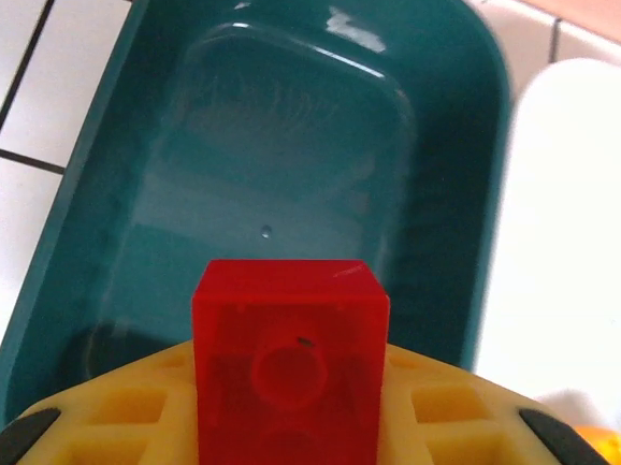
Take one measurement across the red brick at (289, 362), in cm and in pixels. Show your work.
Real size ≈ 2.3 cm
Edges: (195, 362), (384, 362)
Size in the image = 384 - 195 = 189 px
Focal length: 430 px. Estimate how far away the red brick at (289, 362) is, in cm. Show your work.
Distance = focal length × real size / size in the image = 430 × 2.3 / 189 = 5.2 cm
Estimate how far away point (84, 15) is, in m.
0.219
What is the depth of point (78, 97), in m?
0.212
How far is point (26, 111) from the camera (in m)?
0.205
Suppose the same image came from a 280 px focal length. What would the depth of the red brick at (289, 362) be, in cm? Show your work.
Distance = focal length × real size / size in the image = 280 × 2.3 / 189 = 3.4 cm
